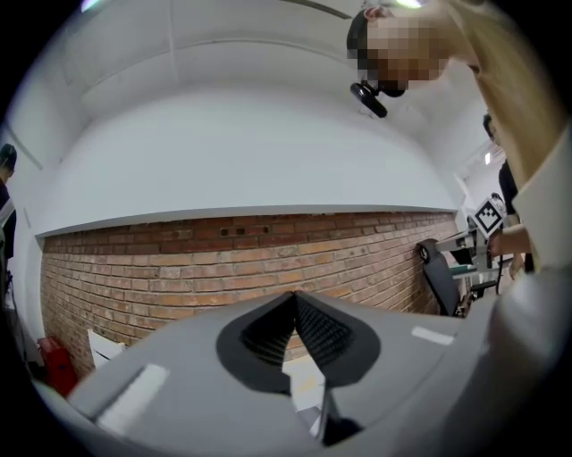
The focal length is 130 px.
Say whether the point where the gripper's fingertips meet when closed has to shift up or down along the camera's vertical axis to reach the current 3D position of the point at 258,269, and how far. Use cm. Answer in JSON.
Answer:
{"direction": "down", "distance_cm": 13.1}

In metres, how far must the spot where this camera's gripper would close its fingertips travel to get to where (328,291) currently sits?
0.575

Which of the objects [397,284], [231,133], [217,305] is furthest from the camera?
[397,284]

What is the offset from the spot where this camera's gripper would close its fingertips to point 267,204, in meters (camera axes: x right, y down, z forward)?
(-0.086, -0.142, 0.412)

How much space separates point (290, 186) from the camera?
576mm

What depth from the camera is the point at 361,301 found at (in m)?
0.602

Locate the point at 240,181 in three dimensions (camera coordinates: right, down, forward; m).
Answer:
(-0.195, -0.191, 0.530)

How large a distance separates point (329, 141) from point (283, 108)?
45.5cm

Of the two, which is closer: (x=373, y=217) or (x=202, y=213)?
(x=202, y=213)

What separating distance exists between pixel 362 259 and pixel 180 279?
91.6 cm

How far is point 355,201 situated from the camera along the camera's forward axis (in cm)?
63.7

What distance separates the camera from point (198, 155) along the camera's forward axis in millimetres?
528

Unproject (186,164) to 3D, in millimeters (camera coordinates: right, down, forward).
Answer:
(-465, -288, 498)

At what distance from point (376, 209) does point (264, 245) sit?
0.689 m

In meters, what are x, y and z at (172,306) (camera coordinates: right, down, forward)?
(-0.495, 0.342, 0.418)

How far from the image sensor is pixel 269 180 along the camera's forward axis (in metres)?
0.562

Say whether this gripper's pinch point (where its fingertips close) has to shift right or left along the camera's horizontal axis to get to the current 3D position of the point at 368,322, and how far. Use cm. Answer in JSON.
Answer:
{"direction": "right", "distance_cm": 3.5}

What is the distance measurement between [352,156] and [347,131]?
33.5 centimetres

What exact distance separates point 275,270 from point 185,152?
0.725 metres

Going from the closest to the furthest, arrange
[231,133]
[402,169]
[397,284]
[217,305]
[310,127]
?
1. [217,305]
2. [231,133]
3. [397,284]
4. [310,127]
5. [402,169]

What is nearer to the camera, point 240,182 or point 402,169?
point 240,182

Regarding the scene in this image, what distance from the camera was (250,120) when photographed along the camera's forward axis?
69.1 cm

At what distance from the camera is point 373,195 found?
69.4 cm

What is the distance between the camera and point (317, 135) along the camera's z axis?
0.772 metres

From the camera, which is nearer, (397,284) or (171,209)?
(171,209)

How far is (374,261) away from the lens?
2.319 ft

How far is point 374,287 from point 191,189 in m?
1.025
